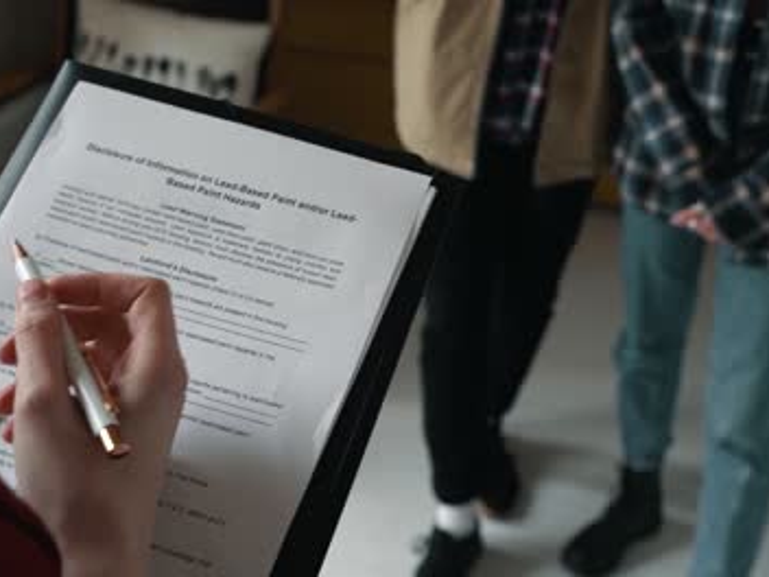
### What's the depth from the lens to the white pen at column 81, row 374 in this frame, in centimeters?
71.3 cm

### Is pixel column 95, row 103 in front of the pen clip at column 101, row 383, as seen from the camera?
No

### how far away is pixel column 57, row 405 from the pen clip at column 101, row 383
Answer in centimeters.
3.1 cm

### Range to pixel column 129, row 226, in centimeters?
85.5 cm

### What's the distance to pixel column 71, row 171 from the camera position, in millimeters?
865 mm

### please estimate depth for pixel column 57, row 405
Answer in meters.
0.698 m

